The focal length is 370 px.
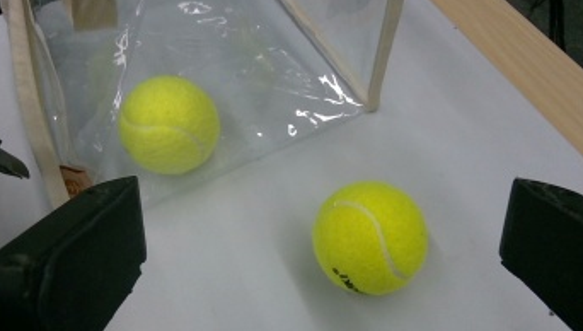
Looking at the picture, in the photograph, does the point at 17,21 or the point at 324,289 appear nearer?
the point at 17,21

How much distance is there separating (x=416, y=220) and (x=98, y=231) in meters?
0.170

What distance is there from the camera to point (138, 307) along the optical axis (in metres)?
0.232

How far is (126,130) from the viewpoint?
0.752 ft

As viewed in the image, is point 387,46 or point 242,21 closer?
point 387,46

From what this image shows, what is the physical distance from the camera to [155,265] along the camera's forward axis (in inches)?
9.65

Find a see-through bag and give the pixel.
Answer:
(288, 40)

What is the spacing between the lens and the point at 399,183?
27.6 centimetres

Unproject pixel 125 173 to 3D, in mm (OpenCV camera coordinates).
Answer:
(-124, 6, 276)

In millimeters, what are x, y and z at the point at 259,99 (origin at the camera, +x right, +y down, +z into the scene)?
(-26, -55, 309)

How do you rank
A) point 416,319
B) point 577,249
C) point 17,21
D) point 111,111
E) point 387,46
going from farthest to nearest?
1. point 111,111
2. point 387,46
3. point 416,319
4. point 17,21
5. point 577,249

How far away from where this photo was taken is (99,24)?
0.225 metres

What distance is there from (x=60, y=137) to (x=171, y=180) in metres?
0.079

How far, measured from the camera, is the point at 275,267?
9.67 inches

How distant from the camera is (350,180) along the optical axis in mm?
276

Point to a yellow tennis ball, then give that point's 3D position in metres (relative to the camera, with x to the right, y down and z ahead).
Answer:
(370, 238), at (0.041, 0.038, 0.192)

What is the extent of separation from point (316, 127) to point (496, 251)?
0.515 ft

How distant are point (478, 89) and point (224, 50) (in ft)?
0.740

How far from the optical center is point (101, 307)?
68 mm
